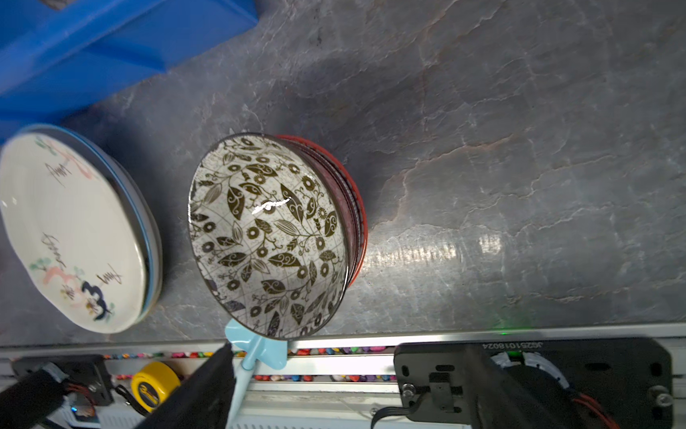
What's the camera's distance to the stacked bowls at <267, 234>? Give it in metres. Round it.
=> Roughly 0.21 metres from the viewpoint.
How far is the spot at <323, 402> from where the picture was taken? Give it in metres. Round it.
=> The depth is 0.29 metres.
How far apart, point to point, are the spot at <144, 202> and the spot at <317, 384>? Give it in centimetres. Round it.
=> That's roughly 24 centimetres.
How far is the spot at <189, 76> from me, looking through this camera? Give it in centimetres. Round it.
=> It's about 25 centimetres away.
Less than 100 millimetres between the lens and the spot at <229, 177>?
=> No
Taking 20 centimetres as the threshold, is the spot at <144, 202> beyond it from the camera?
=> Yes
